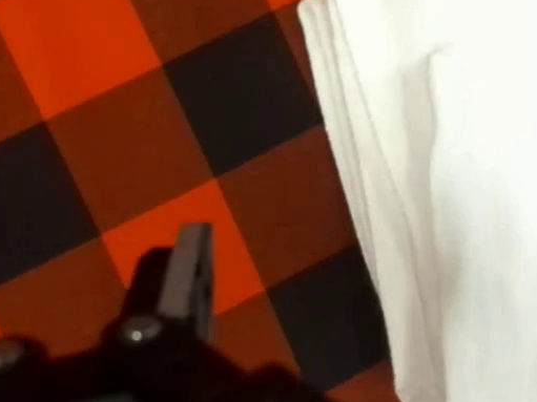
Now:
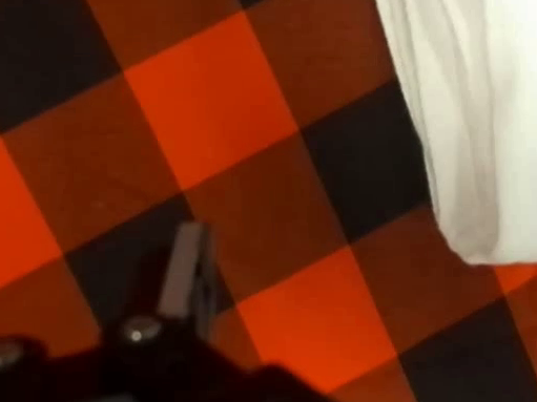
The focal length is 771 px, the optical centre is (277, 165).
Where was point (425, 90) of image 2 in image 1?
[381, 261]
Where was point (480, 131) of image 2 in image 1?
[431, 304]
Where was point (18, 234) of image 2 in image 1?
out of view
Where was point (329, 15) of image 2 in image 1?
[294, 183]
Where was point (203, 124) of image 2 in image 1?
hidden
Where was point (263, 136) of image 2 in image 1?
[231, 296]
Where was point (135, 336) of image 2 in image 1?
on the gripper
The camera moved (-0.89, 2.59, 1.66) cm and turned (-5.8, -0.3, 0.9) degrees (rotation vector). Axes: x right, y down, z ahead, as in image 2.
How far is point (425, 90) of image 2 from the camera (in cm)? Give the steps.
In image 1: (381, 261)
Lens distortion: small
With the camera's turn undone = (381, 261) rotated by (5.8, 0.3, -0.9) degrees = (385, 181)
Parallax in y = 181 - 90 = 91 px
Pixels from centre = 181 - 165 = 16 px
Depth = (focal length * move down - pixels from centre * move ahead) / parallax = (771 * 2.59 - 16 * 1.66) / 91 = (1996.89 - 26.56) / 91 = 1970.33 / 91 = 21.7 cm
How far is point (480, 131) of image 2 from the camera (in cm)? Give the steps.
In image 1: (431, 304)
Lens distortion: small
With the camera's turn undone = (431, 304) rotated by (5.8, 0.3, -0.9) degrees = (435, 222)
Parallax in y = 222 - 131 = 91 px
Pixels from centre = 222 - 165 = 57 px
Depth = (focal length * move down - pixels from centre * move ahead) / parallax = (771 * 2.59 - 57 * 1.66) / 91 = (1996.89 - 94.62) / 91 = 1902.27 / 91 = 20.9 cm
